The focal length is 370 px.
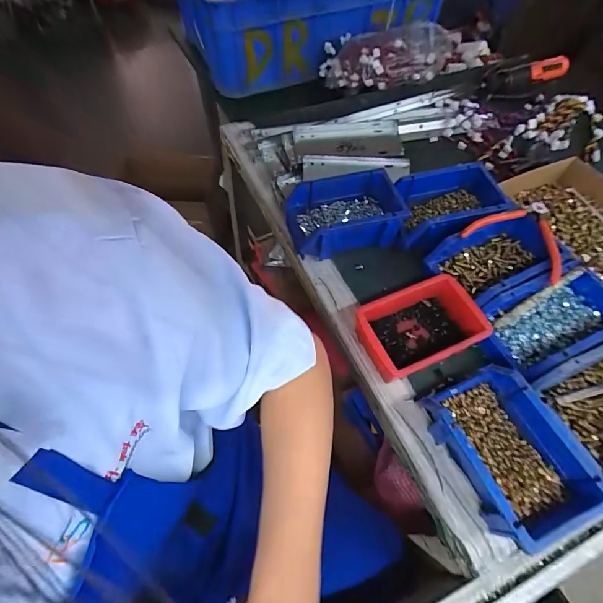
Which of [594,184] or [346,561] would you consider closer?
[346,561]

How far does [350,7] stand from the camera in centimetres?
80.7

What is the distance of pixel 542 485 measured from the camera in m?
0.38

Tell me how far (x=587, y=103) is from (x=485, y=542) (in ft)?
2.69

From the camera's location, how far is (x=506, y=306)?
481 millimetres

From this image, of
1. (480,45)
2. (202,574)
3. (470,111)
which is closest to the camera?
(202,574)

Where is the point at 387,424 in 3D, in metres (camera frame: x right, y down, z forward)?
(0.104, 0.149, 0.447)

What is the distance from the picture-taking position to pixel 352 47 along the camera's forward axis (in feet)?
2.53

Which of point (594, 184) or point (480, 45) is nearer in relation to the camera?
point (594, 184)

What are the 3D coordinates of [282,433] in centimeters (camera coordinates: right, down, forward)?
(-1.5, 10.8, 30.1)

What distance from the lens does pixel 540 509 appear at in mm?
368

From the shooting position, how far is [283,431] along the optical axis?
30.2cm

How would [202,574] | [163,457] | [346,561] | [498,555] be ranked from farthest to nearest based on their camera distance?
[346,561]
[202,574]
[498,555]
[163,457]

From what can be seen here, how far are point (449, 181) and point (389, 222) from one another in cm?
14.0

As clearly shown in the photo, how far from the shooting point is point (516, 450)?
412mm

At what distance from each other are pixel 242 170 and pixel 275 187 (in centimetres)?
8.8

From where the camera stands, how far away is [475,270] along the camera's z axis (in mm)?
524

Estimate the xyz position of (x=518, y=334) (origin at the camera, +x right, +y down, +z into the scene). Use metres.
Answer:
(0.280, 0.042, 0.481)

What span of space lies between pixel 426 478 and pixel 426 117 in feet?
2.09

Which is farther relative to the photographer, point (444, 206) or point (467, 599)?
point (444, 206)

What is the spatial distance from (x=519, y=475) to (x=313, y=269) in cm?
35.3

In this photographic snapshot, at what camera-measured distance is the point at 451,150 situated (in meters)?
0.71

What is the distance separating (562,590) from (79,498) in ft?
1.56
